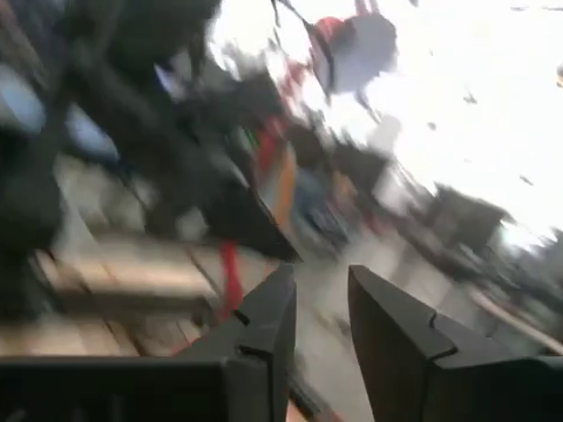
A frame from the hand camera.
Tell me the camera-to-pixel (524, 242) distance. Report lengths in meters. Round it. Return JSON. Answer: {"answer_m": 2.7}
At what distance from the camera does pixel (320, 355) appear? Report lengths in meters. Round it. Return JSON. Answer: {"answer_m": 2.7}
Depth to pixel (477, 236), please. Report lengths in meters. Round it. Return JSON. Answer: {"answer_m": 2.9}
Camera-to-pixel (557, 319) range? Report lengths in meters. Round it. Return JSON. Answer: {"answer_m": 2.5}
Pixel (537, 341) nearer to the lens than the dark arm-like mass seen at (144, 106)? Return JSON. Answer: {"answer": false}
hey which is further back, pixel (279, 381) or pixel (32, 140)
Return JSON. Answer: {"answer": "pixel (32, 140)"}
